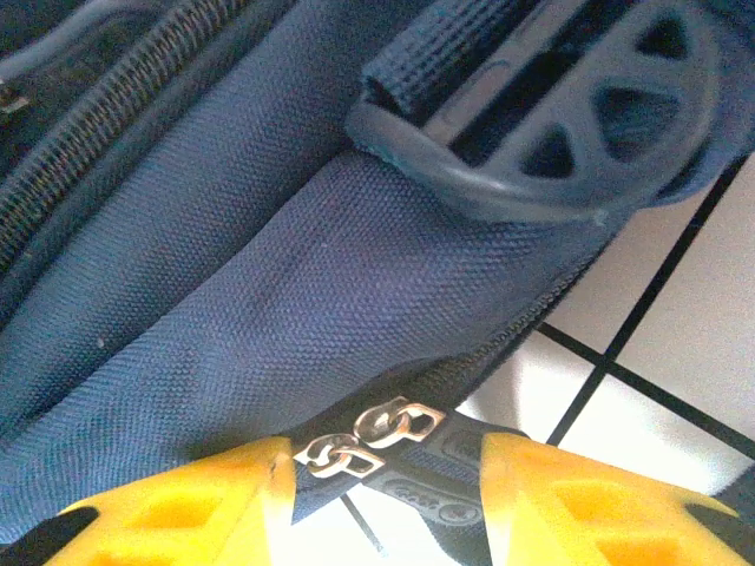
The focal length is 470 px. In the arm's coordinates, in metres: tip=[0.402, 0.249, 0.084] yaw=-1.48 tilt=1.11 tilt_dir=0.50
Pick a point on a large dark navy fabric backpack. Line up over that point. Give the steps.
Large dark navy fabric backpack: pixel (287, 215)
Spot straight below the gripper: (387, 459)
Gap right in the image: about 0.014 m, ignoring height (the point only appears left of the landing spot because of the viewpoint)
Gap up in the image: about 0.030 m
Image right, in the arm's axes = (cos(yaw), sin(yaw)) = (cos(-1.48), sin(-1.48)) = (0.091, -0.996)
Image up, in the arm's axes = (-sin(yaw), cos(yaw)) = (0.996, 0.091)
Move = gap right * image right + gap up * image up = 0.014 * (0.091, -0.996) + 0.030 * (0.996, 0.091) = (0.031, -0.011) m
Goal = tip + move = (0.402, 0.249) + (0.031, -0.011) = (0.433, 0.238) m
Distance to move = sqrt(0.031^2 + (-0.011)^2) = 0.033 m
Lined up before the move (within 0.02 m)? 0.033 >= 0.02, so no
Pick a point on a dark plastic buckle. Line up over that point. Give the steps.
Dark plastic buckle: pixel (501, 189)
Spot straight below the gripper: (387, 459)
Gap right in the image: about 0.044 m
Gap up in the image: about 0.024 m
Image right, in the arm's axes = (cos(yaw), sin(yaw)) = (cos(-1.48), sin(-1.48)) = (0.091, -0.996)
Image up, in the arm's axes = (-sin(yaw), cos(yaw)) = (0.996, 0.091)
Move = gap right * image right + gap up * image up = 0.044 * (0.091, -0.996) + 0.024 * (0.996, 0.091) = (0.028, -0.042) m
Goal = tip + move = (0.402, 0.249) + (0.028, -0.042) = (0.430, 0.207) m
Distance to move = sqrt(0.028^2 + (-0.042)^2) = 0.050 m
Lined up before the move (within 0.02 m)? 0.050 >= 0.02, so no
